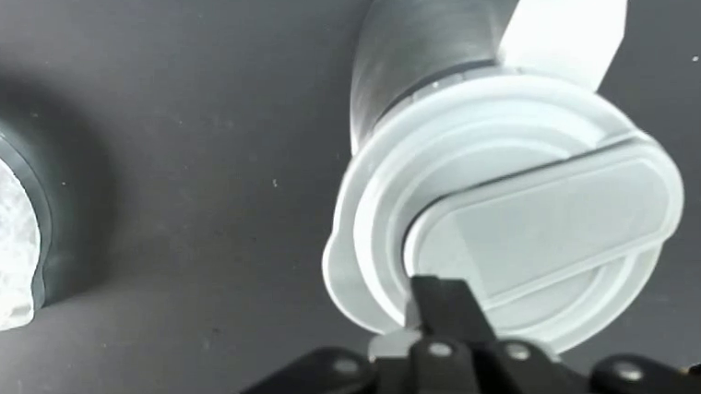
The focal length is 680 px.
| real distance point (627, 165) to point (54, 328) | 449 millimetres |
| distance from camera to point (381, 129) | 173 millimetres |
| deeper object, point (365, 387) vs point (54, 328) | point (54, 328) |
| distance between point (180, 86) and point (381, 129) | 270 millimetres |
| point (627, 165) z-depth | 167 millimetres |
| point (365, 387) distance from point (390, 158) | 72 millimetres |
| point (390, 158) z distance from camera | 174 millimetres |
